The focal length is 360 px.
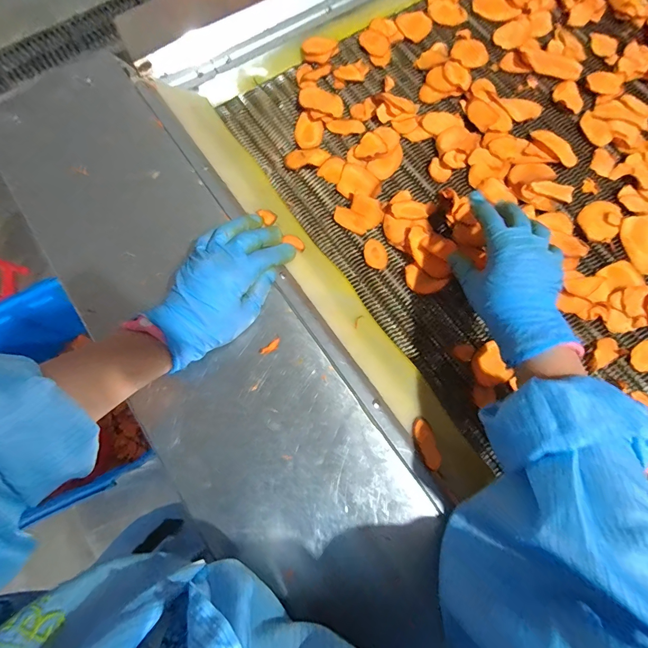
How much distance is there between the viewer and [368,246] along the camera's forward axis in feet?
1.450

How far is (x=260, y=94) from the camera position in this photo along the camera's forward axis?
1.663 ft

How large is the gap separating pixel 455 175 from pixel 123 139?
40.5 centimetres

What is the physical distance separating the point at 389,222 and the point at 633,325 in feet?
1.002

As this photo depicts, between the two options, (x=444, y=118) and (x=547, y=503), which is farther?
(x=444, y=118)

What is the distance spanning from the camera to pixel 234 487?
324mm

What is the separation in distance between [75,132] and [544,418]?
576mm

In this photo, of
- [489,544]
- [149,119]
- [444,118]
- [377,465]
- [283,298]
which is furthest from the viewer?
[444,118]

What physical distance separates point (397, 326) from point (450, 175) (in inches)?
8.30

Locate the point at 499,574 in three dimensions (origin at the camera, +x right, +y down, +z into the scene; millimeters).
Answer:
(126, 180, 261)

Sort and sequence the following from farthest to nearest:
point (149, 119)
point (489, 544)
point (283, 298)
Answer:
point (149, 119) > point (283, 298) > point (489, 544)

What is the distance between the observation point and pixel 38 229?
0.406m

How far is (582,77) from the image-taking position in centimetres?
50.7

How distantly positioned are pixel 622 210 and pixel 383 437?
0.418 metres

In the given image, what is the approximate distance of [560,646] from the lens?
0.199m

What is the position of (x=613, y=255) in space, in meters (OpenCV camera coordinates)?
(0.351, -0.083, 0.439)

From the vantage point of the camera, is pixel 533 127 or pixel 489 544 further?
pixel 533 127

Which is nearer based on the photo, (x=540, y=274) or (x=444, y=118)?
(x=540, y=274)

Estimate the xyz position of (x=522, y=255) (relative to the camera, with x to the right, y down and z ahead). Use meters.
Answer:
(0.182, -0.063, 0.333)

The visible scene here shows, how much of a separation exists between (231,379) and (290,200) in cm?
24.9

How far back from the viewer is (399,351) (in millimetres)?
395

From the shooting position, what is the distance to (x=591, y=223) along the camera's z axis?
44.8 cm

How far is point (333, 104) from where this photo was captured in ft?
1.612
